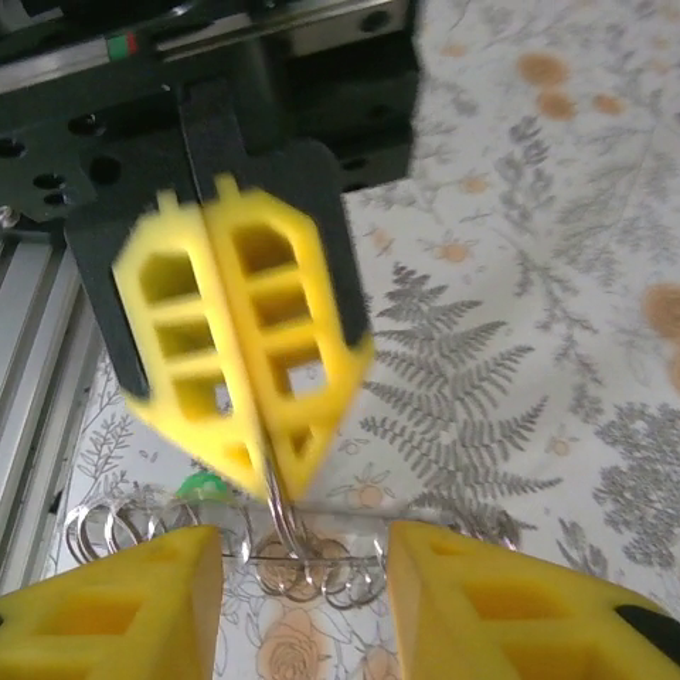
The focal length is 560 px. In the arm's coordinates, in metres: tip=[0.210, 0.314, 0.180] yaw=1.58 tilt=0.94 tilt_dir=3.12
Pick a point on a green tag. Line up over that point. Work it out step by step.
Green tag: at (201, 485)
Where the gripper would land: (287, 607)
Error right in the image ≈ -0.041 m
Error up in the image ≈ 0.053 m
Image right, in the arm's axes = (cos(yaw), sin(yaw)) = (cos(1.58), sin(1.58)) = (-0.009, 1.000)
Image up, in the arm's axes = (-sin(yaw), cos(yaw)) = (-1.000, -0.009)
Move = error right × image right + error up × image up = -0.041 × (-0.009, 1.000) + 0.053 × (-1.000, -0.009) = (-0.053, -0.041) m
New position = tip + move = (0.210, 0.314) + (-0.053, -0.041) = (0.157, 0.273) m
Length of the move = √((-0.053)² + (-0.041)²) = 0.067 m
Already lined up (within 0.02 m)? 0.067 ≥ 0.02, so no
